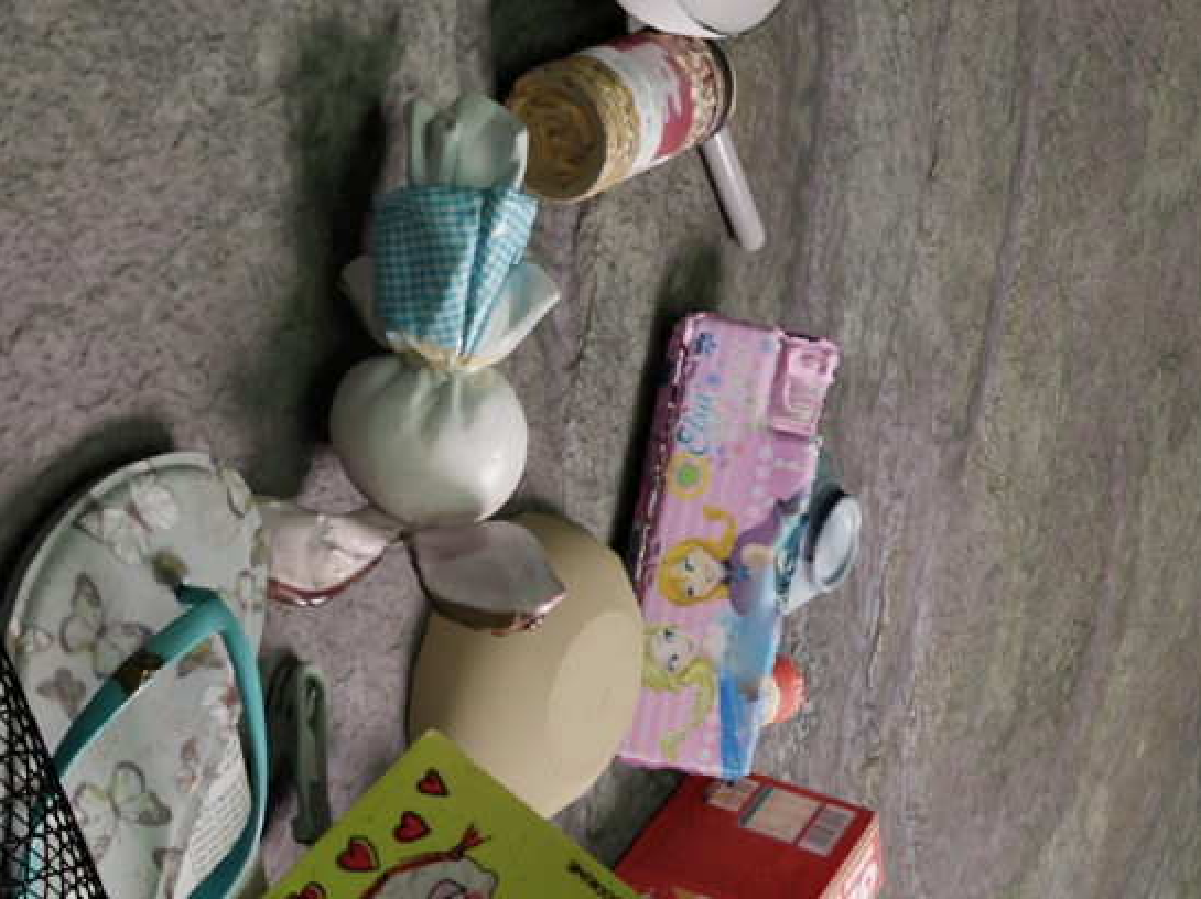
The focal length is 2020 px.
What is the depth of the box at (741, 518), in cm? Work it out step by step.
Edges: (756, 324), (676, 768)
True span ~ 22.5 cm
Span in pixels = sqrt((756 - 676)**2 + (768 - 324)**2) = 451 px
Distance = focal length * true span / span in pixels = 2020 * 22.5 / 451 = 100.8 cm
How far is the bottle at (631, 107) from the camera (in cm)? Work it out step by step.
Edges: (526, 145), (731, 72)
True span ~ 9.3 cm
Span in pixels = sqrt((731 - 526)**2 + (145 - 72)**2) = 218 px
Distance = focal length * true span / span in pixels = 2020 * 9.3 / 218 = 86.2 cm
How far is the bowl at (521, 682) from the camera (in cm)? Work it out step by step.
Edges: (604, 541), (476, 763)
True span ~ 11.9 cm
Span in pixels = sqrt((604 - 476)**2 + (763 - 541)**2) = 256 px
Distance = focal length * true span / span in pixels = 2020 * 11.9 / 256 = 93.9 cm
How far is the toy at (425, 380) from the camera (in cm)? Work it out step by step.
Edges: (473, 92), (480, 630)
True span ~ 20.8 cm
Span in pixels = sqrt((480 - 473)**2 + (630 - 92)**2) = 538 px
Distance = focal length * true span / span in pixels = 2020 * 20.8 / 538 = 78.1 cm
